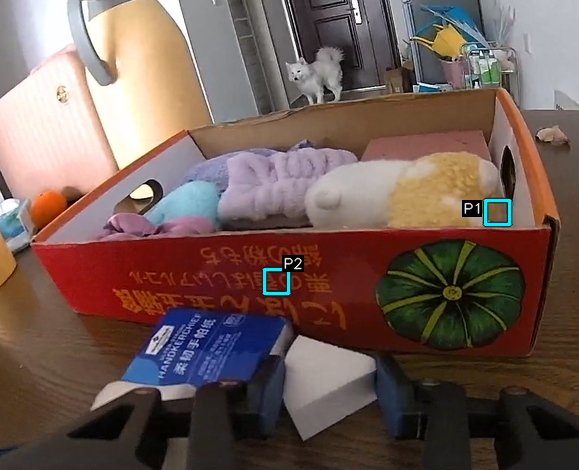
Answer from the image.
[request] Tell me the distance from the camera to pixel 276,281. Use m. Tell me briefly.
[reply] Roughly 0.172 m from the viewpoint.
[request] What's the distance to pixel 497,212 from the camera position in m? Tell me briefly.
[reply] Somewhere near 0.187 m.
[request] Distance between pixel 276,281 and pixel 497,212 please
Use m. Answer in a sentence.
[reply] I get 0.120 m.
